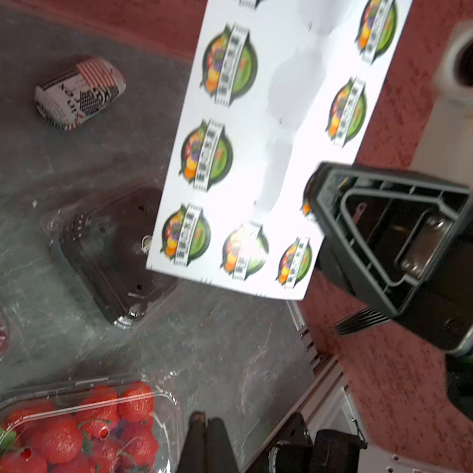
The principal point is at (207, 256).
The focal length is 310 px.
What is the 3D position of the sticker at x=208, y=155 relative to the camera, given as x, y, z in cm with axes x right, y down, z forward? (0.1, -3.5, 11.5)
